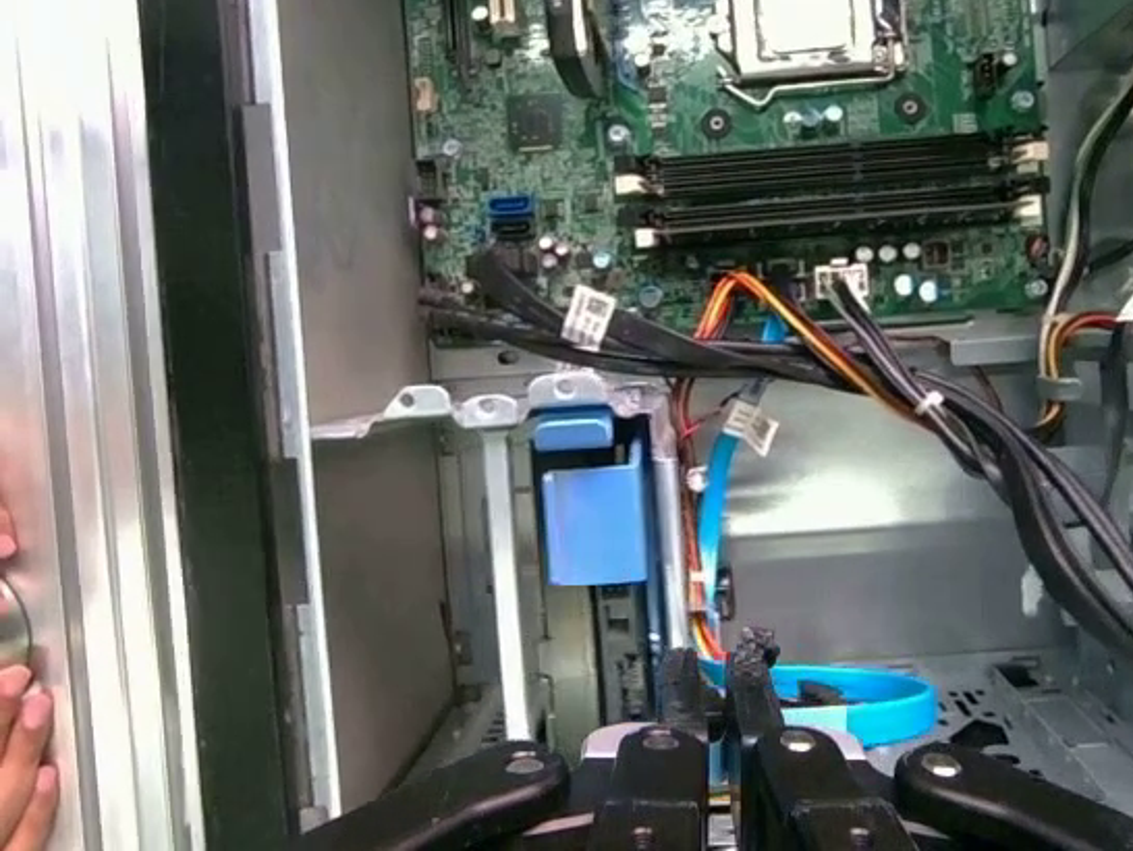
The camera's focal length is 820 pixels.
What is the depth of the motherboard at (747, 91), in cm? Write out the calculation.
Actual size ≈ 24.4 cm
Edge pixels: (411, 91), (1038, 91)
Size in pixels = 1038 - 411 = 627 px
Distance = focal length * actual size / size in pixels = 820 * 24.4 / 627 = 31.9 cm
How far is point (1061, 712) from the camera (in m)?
0.304
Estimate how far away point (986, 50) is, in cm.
31.6
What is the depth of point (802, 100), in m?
0.319
